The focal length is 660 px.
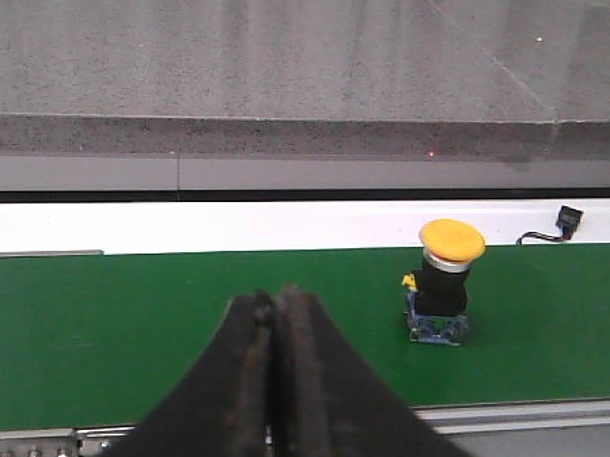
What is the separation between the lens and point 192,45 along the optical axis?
76.9 cm

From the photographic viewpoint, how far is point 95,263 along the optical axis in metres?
0.464

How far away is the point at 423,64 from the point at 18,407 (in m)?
0.590

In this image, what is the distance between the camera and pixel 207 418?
0.076m

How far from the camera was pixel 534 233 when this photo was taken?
25.86 inches

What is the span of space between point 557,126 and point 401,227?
0.611 ft

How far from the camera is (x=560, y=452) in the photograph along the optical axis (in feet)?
1.493

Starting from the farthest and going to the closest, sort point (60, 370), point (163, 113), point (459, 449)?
point (163, 113) > point (60, 370) > point (459, 449)

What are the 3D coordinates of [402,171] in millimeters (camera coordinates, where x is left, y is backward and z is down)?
(-101, -689, -59)

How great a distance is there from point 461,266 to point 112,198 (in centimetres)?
38.4

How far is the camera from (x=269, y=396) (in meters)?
0.104

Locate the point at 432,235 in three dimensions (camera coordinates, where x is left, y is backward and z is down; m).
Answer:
(-0.077, -0.407, 0.004)

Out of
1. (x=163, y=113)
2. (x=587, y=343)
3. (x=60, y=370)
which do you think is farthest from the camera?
(x=163, y=113)

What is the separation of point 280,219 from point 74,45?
316mm

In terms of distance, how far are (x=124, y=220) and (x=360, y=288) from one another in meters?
0.269

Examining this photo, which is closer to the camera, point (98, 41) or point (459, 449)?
point (459, 449)

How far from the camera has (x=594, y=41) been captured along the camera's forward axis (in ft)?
3.018

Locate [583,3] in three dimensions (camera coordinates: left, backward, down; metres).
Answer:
(-0.453, -1.096, -0.368)

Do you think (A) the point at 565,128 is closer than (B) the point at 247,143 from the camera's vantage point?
No

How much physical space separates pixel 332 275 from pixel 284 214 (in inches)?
7.59

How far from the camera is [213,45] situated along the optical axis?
77.6 centimetres

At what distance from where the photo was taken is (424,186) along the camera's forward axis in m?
0.706

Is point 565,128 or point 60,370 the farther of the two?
point 565,128
